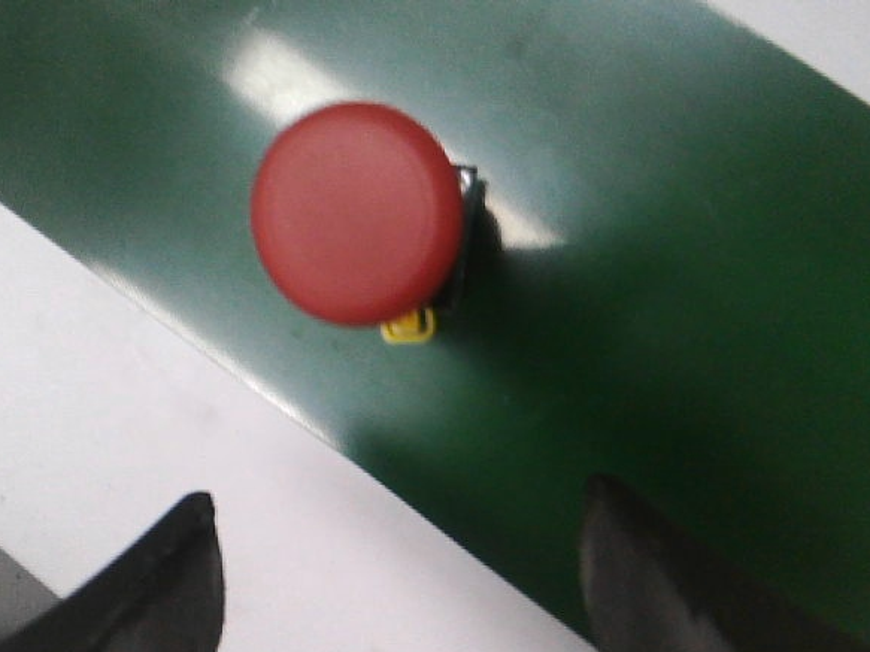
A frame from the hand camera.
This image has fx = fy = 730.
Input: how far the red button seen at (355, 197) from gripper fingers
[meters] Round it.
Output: 0.05
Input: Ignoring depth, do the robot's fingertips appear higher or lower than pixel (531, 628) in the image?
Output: higher
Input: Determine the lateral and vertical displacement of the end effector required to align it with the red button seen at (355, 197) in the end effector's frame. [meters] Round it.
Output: left 0.01 and up 0.05
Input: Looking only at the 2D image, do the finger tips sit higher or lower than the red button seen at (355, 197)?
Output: lower
